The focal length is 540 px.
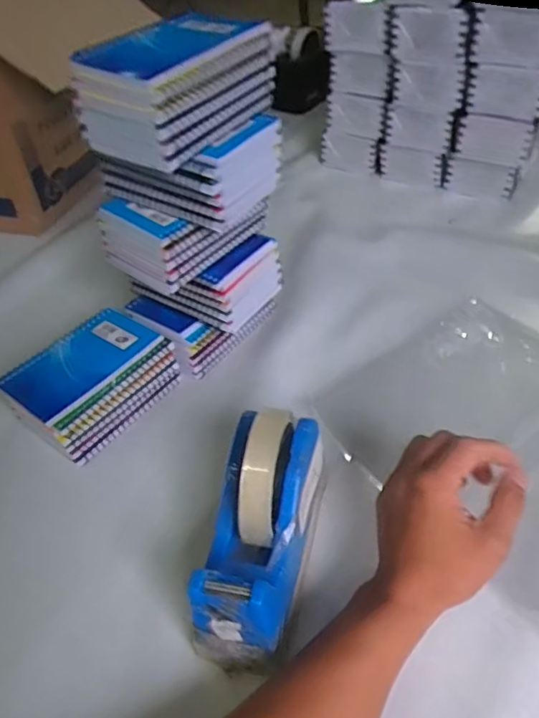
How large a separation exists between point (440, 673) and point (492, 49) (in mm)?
658

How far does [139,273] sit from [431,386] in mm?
295

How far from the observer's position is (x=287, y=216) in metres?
0.749

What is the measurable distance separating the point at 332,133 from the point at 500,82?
0.247 m

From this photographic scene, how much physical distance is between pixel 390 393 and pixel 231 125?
11.00 inches

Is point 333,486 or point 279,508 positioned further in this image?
point 333,486

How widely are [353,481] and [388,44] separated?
0.565m

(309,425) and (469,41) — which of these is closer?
(309,425)

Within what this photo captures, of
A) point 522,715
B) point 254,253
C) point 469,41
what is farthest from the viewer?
point 469,41

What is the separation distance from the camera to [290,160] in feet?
3.017

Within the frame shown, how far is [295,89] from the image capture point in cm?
99.4

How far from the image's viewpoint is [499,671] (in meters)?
0.338

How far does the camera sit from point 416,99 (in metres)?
0.721

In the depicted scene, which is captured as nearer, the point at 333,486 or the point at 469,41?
the point at 333,486

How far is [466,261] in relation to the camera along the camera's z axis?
0.678m

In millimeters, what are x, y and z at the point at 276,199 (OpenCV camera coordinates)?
(10, -230, 781)

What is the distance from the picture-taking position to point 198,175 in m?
0.401

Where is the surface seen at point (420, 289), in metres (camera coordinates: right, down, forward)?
(0.181, -0.084, 0.650)

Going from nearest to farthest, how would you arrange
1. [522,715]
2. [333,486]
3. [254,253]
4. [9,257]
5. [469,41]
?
[522,715] → [333,486] → [254,253] → [469,41] → [9,257]

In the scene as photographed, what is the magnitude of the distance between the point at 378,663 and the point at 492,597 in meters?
0.112

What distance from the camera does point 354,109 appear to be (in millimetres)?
788

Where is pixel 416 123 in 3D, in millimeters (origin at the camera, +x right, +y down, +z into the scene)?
(200, -322, 742)

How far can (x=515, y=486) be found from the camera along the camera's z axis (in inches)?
13.20
